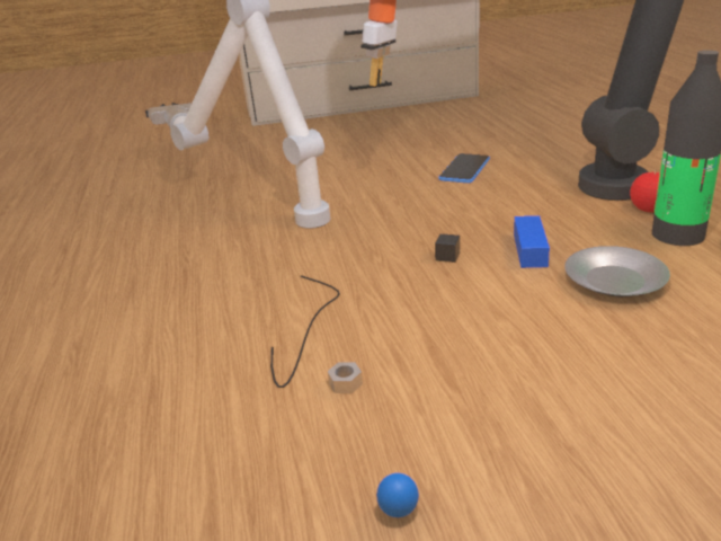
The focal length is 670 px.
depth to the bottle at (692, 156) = 1.034 meters
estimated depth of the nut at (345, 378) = 0.845 meters
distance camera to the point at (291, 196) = 1.440 meters
